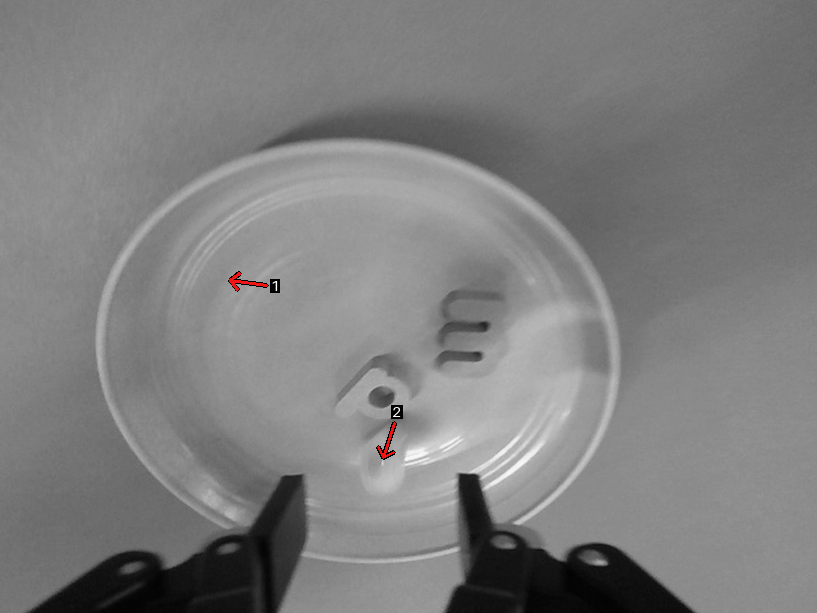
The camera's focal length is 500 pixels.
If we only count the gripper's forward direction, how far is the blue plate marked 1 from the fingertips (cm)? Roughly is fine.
Still 3 cm.
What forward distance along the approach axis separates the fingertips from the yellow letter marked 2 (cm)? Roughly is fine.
5 cm more.
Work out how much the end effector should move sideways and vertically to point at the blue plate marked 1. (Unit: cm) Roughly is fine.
Adjust 6 cm to the left and 7 cm up.
